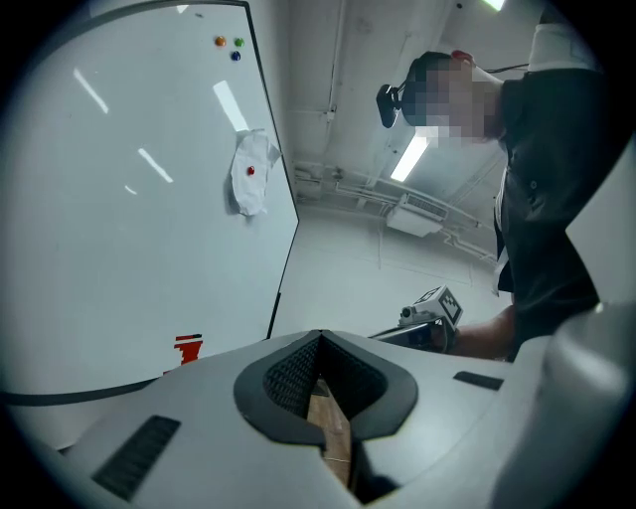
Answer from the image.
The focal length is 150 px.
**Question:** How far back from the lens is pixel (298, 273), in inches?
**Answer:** Approximately 99.1 inches.

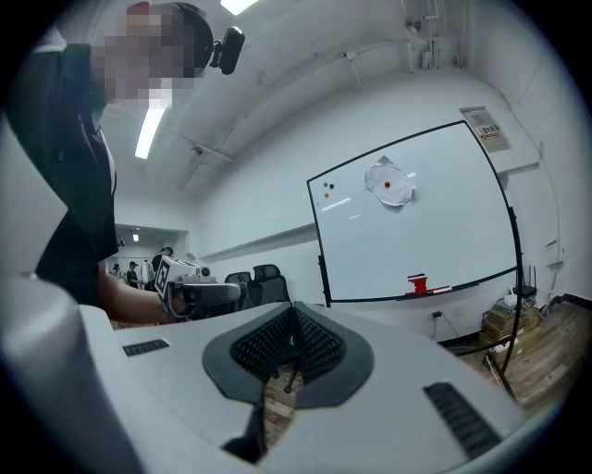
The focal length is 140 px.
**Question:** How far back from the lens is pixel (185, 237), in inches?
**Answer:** Approximately 115.7 inches.

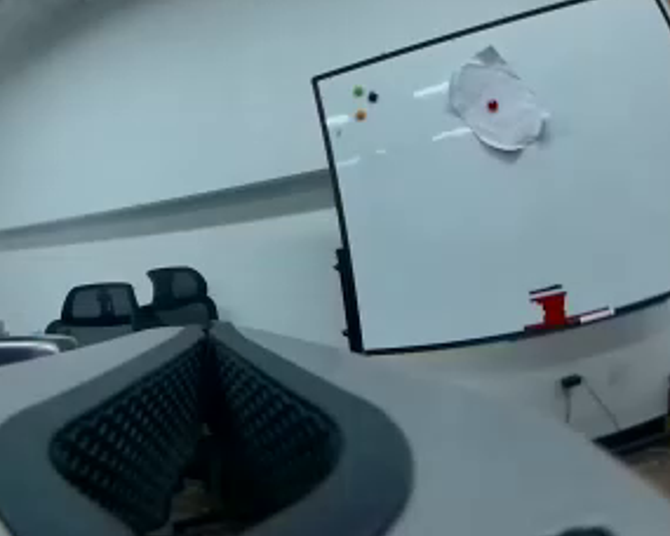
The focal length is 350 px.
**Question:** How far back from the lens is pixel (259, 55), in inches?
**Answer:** Approximately 57.9 inches.

